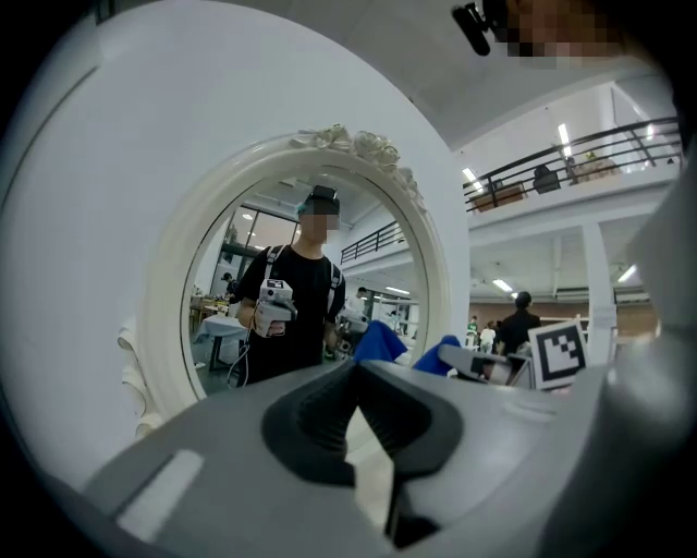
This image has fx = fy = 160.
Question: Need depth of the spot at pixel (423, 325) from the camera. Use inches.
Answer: 14.5 in from the camera.

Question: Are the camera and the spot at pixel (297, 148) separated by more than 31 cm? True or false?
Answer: False.

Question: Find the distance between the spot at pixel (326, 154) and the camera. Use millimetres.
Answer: It's roughly 242 mm from the lens.

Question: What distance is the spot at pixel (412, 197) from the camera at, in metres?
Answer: I'd say 0.320 m.

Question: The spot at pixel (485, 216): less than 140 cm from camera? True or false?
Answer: False.

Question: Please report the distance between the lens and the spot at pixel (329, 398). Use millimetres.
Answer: About 77 mm from the camera.

